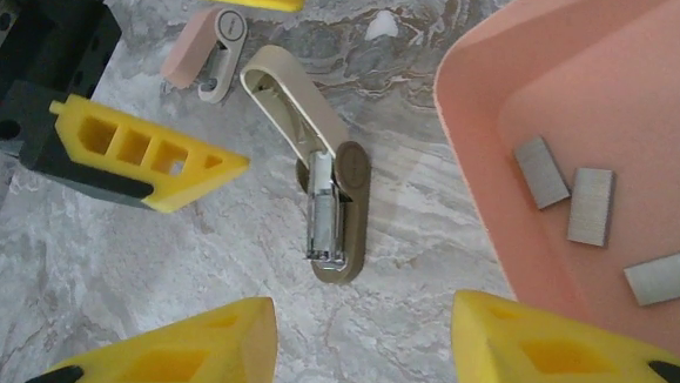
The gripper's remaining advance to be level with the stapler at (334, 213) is four inches.
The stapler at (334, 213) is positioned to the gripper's left.
